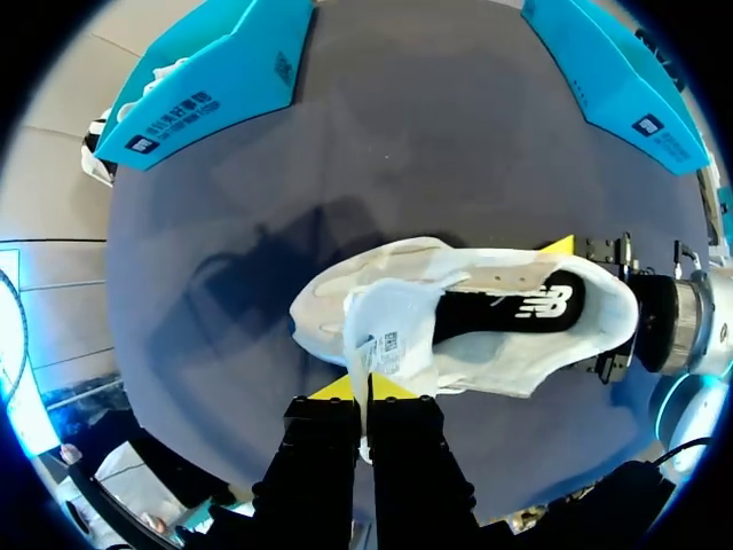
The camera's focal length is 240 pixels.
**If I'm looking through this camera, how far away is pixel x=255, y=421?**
27.5 cm

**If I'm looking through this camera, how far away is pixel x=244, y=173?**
25.4 cm

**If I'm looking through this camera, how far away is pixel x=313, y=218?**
24.2 cm

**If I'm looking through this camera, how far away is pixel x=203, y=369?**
28.6 cm

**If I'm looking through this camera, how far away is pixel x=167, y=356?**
30.4 cm

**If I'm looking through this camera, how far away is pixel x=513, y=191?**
20.4 cm

